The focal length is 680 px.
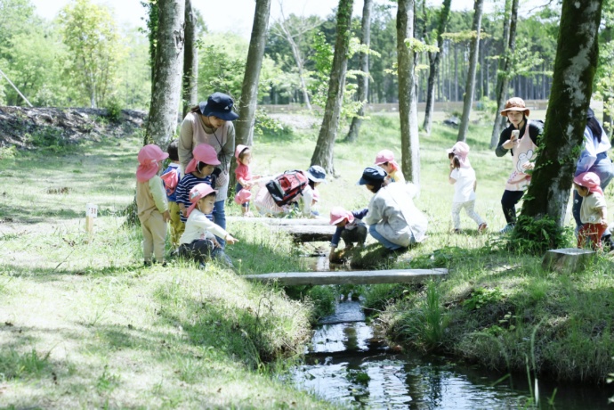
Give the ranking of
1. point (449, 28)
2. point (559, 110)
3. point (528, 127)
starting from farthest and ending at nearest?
point (449, 28), point (528, 127), point (559, 110)

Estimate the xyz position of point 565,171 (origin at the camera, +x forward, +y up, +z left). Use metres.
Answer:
(8.29, 0.41, -3.15)

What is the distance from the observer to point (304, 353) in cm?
698

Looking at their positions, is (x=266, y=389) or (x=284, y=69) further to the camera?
(x=284, y=69)

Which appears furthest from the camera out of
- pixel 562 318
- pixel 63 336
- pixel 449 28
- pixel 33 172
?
pixel 449 28

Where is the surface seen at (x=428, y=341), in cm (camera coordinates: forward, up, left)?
(719, -144, -128)

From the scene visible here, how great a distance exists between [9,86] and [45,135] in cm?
3981

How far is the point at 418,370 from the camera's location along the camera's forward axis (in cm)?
657

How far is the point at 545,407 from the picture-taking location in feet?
17.9

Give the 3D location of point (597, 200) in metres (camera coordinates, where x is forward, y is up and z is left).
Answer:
(8.56, 0.05, -3.65)

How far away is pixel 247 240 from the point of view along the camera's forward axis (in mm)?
10188

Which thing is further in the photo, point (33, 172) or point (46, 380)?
point (33, 172)

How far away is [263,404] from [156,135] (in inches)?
261

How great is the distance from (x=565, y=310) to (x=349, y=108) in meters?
19.3

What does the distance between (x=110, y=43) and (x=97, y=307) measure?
46012 mm

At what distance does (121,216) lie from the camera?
11.6 meters

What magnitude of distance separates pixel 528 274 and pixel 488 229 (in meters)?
3.36

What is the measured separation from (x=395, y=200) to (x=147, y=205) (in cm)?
367

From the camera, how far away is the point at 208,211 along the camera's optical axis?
7543mm

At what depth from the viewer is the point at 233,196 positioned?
47.8ft

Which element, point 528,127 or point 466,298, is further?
point 528,127

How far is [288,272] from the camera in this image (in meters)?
8.34

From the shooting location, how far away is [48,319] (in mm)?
5586
